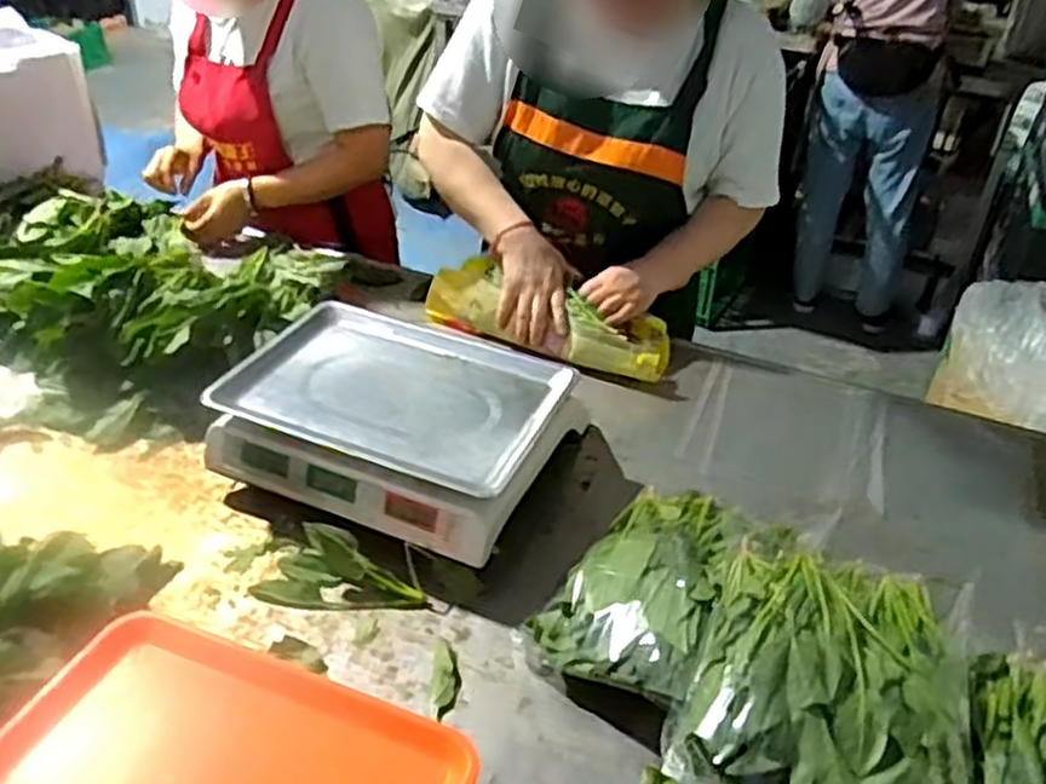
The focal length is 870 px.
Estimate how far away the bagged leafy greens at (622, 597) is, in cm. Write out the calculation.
Endpoints: (692, 490), (615, 688)
Physical size ≈ 20.0 cm
Apparent size = √((692 − 615)² + (688 − 490)²) = 212 px
Distance = focal length × physical size / apparent size = 870 × 20.0 / 212 = 82.1 cm
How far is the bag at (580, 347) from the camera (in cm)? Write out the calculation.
Endpoints: (432, 280), (670, 353)
Physical size ≈ 34.9 cm
Apparent size = √((670 − 432)² + (353 − 280)²) = 249 px
Distance = focal length × physical size / apparent size = 870 × 34.9 / 249 = 121.9 cm
